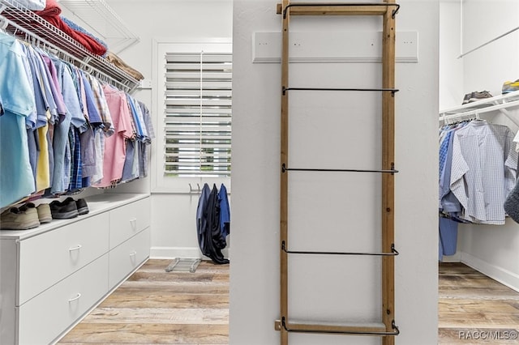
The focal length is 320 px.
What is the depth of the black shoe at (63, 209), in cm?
188.3
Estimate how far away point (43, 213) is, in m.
1.73
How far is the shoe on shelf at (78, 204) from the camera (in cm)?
204.3
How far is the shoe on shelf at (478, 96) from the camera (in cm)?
268.4
